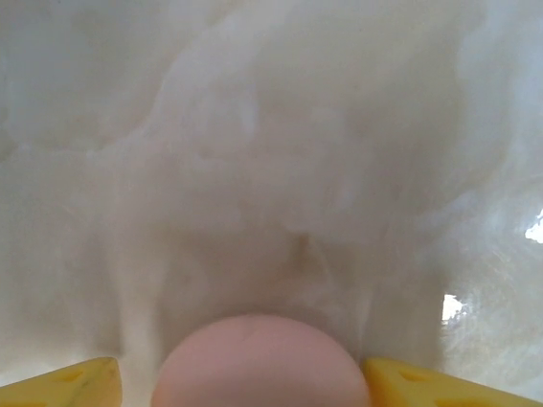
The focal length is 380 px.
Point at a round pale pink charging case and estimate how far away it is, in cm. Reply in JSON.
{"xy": [254, 387], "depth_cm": 7.6}
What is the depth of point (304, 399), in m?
0.076
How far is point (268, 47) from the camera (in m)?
0.075
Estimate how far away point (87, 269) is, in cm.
9.4
